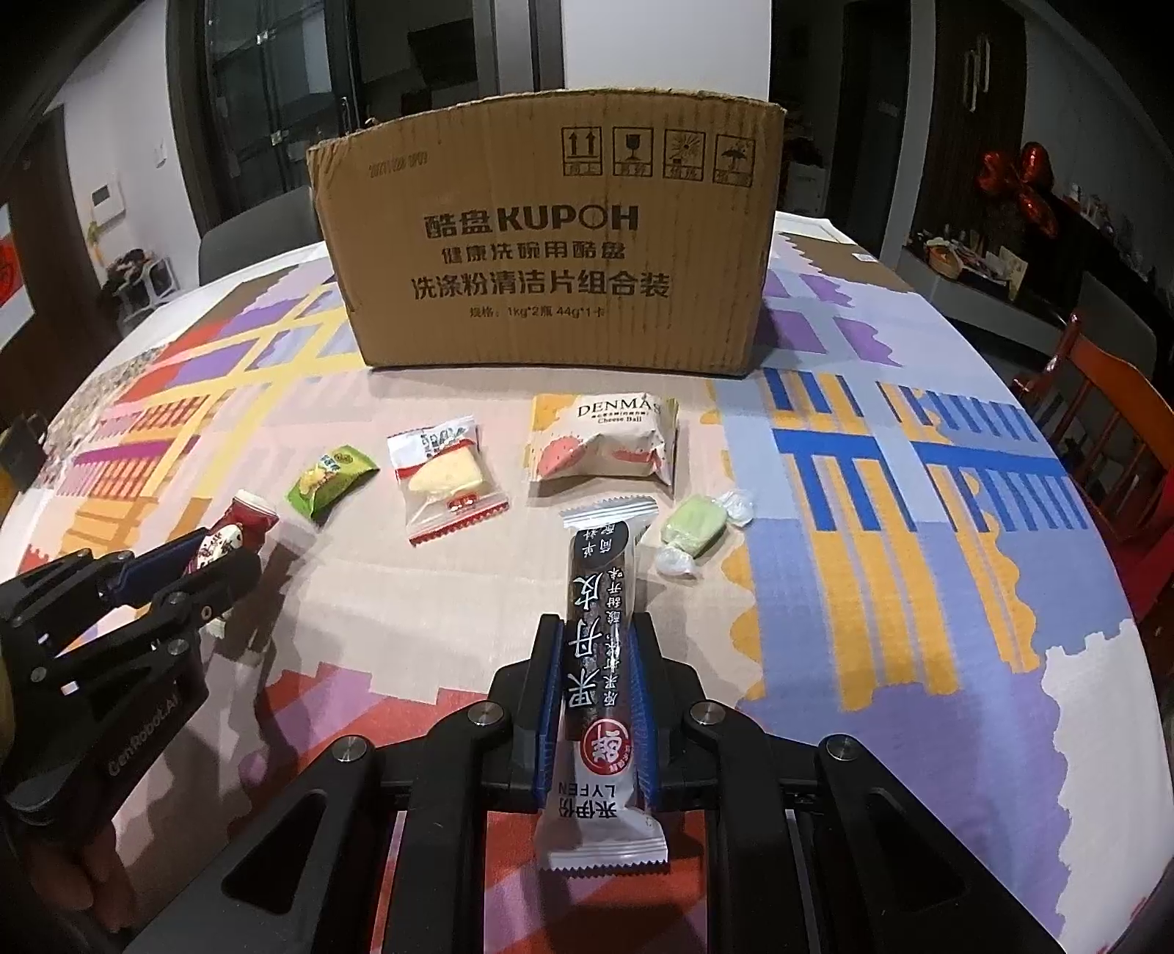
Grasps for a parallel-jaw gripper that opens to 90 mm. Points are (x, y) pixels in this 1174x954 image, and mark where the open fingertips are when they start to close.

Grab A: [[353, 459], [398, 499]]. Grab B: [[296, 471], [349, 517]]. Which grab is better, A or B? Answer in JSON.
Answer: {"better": "B", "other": "finger_hits_object"}

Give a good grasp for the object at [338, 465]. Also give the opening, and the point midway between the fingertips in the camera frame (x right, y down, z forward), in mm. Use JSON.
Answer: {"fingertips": [[295, 462], [373, 515]], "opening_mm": 77, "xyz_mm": [-130, -10, 195]}

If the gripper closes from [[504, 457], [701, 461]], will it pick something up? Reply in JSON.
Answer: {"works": true}

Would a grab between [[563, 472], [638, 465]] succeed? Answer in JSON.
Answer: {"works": false, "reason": "too_narrow"}

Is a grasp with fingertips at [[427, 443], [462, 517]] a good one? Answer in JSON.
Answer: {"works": false, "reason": "too_narrow"}

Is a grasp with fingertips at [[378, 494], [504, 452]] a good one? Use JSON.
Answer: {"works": true}

